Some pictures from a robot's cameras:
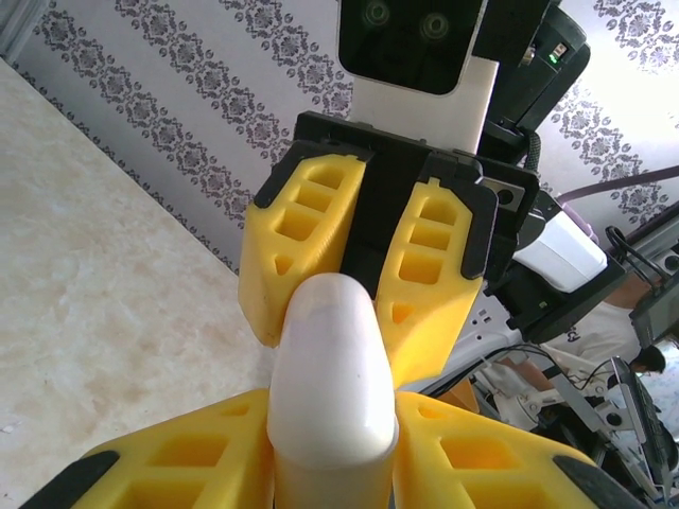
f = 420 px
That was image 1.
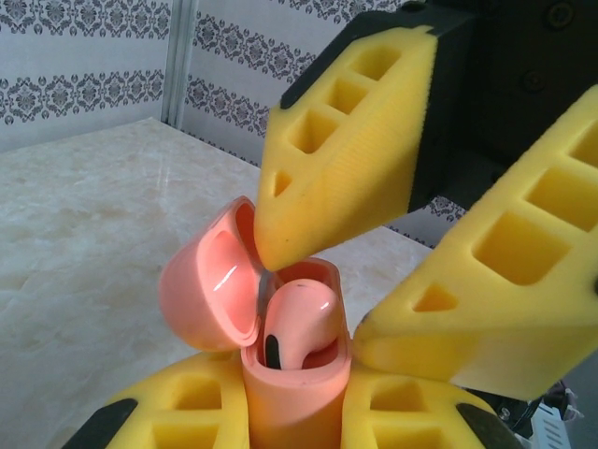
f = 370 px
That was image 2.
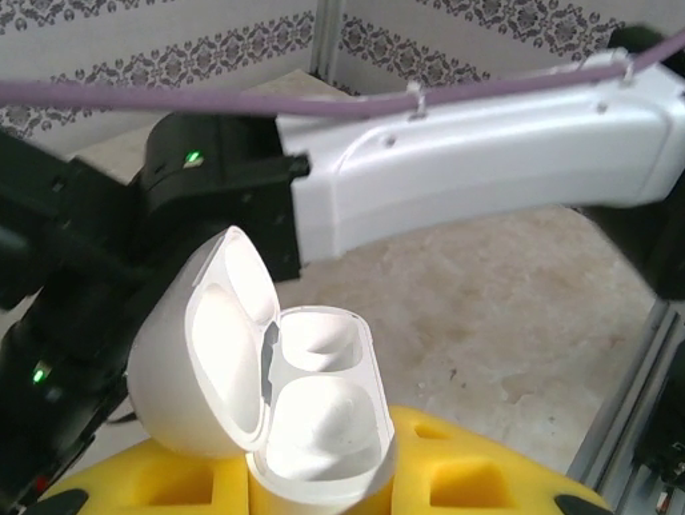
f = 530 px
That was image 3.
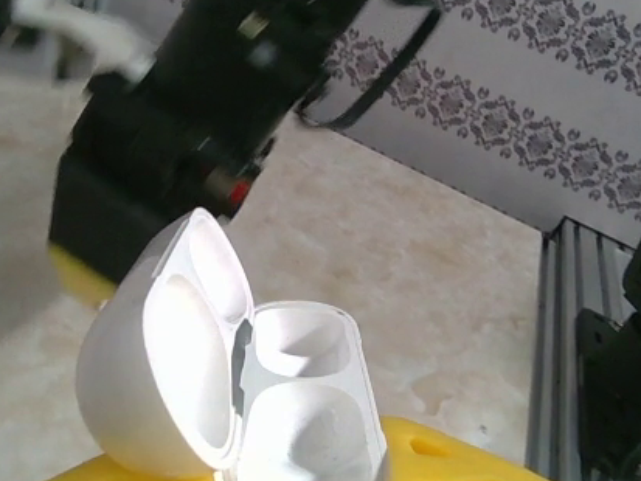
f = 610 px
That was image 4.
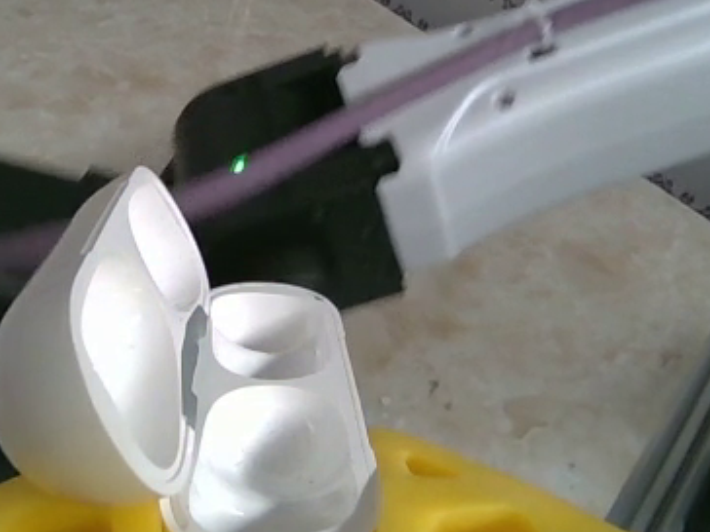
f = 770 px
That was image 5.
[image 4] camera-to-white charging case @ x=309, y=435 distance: 0.08 meters.
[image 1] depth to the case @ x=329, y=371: 0.07 meters.
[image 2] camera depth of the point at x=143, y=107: 0.82 meters.
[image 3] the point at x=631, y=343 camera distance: 0.61 meters.
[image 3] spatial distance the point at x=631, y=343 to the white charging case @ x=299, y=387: 0.63 meters.
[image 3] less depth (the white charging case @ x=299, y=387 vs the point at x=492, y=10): The white charging case @ x=299, y=387.
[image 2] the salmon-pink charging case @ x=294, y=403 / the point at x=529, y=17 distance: 0.10 meters.
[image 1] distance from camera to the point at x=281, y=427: 0.07 meters.
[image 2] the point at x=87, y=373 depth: 0.33 meters.
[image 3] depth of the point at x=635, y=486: 0.48 meters.
